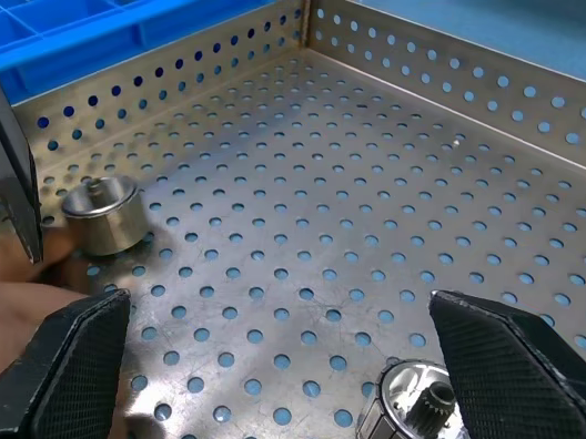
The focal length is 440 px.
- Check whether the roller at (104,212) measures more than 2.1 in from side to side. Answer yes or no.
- No.
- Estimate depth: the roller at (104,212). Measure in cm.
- About 19 cm from the camera.
